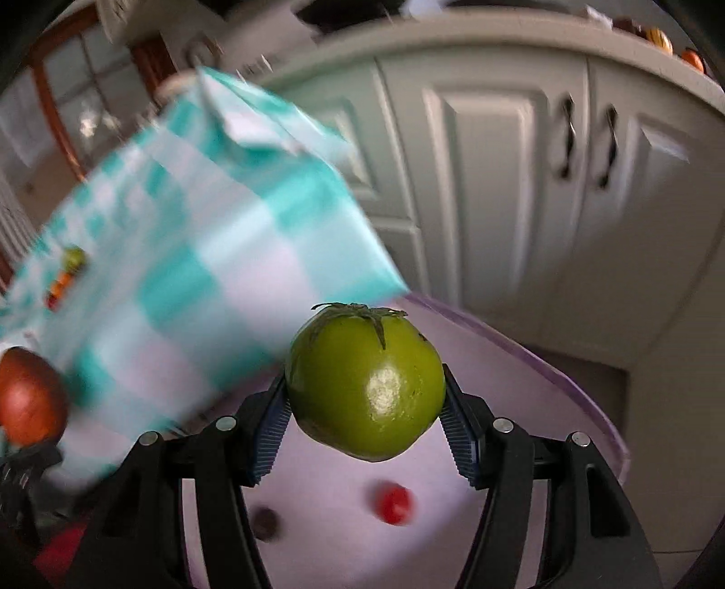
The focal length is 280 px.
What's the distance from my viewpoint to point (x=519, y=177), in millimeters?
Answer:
Roughly 361 millimeters
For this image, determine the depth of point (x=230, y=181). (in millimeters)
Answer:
Roughly 240 millimeters
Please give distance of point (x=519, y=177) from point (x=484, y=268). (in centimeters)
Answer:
Roughly 22.8 centimeters
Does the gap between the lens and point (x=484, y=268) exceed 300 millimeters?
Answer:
Yes
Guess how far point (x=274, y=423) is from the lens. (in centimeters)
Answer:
Roughly 7.8 centimeters
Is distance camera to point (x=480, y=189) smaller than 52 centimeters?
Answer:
Yes
